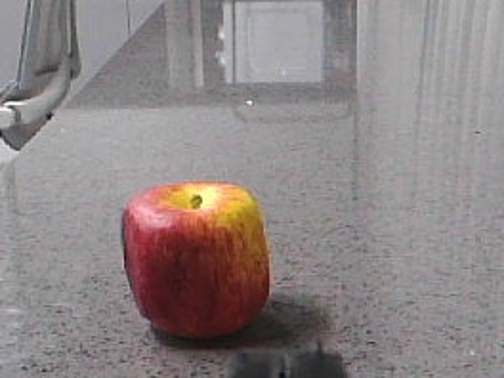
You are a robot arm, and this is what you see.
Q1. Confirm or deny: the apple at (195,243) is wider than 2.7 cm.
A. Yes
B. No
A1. A

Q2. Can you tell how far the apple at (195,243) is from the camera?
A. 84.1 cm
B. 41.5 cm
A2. B

